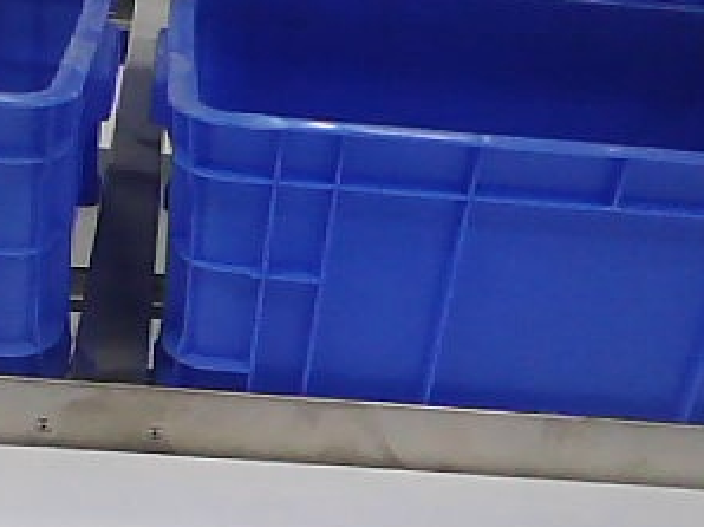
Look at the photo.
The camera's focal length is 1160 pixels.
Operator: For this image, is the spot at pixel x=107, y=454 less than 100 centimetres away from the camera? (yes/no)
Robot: Yes
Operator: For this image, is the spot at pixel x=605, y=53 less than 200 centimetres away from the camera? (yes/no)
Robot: Yes
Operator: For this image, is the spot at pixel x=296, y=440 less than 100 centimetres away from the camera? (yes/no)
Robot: Yes
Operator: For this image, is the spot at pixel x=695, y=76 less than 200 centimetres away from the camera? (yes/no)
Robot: Yes
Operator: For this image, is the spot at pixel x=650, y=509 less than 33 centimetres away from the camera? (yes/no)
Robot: No
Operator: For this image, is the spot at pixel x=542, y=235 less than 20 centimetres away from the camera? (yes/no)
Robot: No
